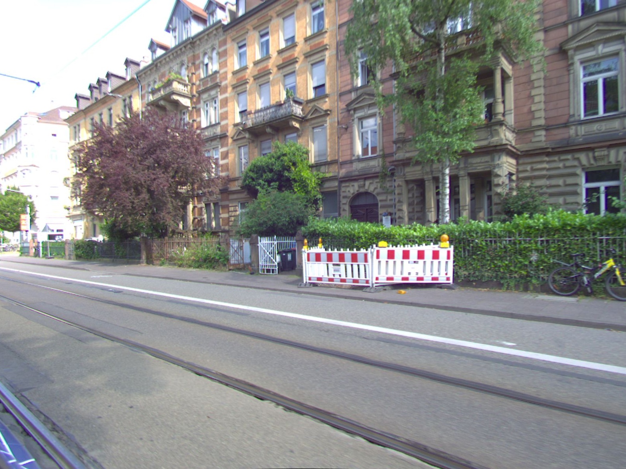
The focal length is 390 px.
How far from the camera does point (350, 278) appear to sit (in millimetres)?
12730

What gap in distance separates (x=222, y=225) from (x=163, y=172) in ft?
22.1

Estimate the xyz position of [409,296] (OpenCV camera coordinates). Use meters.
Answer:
(2.33, 1.46, 9.56)

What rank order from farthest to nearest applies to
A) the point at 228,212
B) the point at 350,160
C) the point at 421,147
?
the point at 228,212 > the point at 350,160 > the point at 421,147

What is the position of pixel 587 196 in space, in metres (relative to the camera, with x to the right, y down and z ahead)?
(9.63, -1.32, 13.89)

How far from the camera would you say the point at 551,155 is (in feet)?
46.8

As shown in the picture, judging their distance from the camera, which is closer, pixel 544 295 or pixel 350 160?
pixel 544 295

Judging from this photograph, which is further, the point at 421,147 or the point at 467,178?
the point at 467,178

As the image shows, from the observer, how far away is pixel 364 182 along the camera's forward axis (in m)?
19.4

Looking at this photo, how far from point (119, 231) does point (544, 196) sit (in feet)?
72.9

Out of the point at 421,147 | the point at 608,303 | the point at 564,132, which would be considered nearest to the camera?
the point at 608,303

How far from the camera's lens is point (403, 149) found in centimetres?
1596

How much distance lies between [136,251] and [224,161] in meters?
8.16

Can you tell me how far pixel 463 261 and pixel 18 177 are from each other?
68728 mm

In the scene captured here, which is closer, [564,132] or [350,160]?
[564,132]

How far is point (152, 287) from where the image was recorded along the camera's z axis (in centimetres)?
1221

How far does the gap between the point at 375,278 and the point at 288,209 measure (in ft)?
29.4

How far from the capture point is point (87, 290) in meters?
11.7

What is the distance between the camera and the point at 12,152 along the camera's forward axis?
2518 inches

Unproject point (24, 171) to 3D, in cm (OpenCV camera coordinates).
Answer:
(-4371, -928, 5830)

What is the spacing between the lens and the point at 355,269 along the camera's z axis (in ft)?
42.2

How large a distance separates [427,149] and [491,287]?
4.77m

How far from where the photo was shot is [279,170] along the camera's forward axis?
20403 mm
